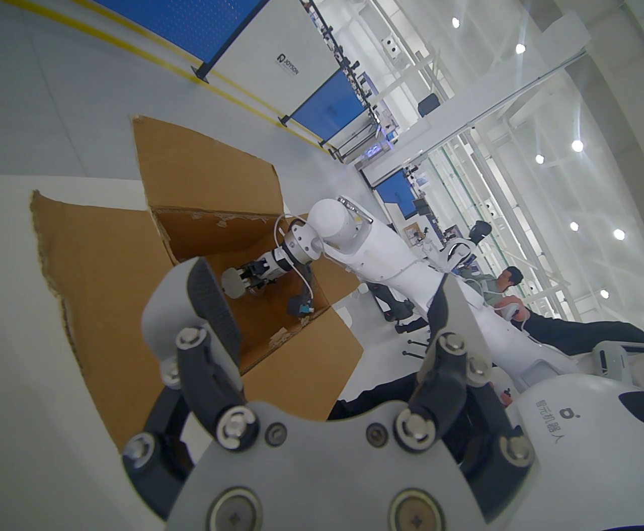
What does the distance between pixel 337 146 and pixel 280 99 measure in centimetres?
199.3

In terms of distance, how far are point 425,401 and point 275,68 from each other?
3283mm

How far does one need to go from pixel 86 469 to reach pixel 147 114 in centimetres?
181.1

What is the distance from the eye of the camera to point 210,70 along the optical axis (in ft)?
6.61

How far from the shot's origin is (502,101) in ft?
11.21

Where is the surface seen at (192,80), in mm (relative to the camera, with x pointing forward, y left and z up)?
(1922, 1023, 1570)

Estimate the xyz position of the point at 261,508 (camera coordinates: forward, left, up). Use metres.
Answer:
(0.050, 0.012, -0.053)

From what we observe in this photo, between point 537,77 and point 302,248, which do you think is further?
point 537,77

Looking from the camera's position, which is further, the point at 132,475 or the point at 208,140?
the point at 208,140

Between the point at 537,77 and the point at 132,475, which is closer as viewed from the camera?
the point at 132,475

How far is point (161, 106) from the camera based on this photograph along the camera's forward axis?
1.52 metres

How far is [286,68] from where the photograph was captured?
101.06 inches

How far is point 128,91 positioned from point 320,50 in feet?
7.23

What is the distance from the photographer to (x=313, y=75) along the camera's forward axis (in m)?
2.84

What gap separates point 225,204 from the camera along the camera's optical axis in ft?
1.34

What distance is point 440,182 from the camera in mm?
5235

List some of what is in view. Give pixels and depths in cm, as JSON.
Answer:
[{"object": "box", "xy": [99, 261], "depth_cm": 22.1}]

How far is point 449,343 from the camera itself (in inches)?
3.12
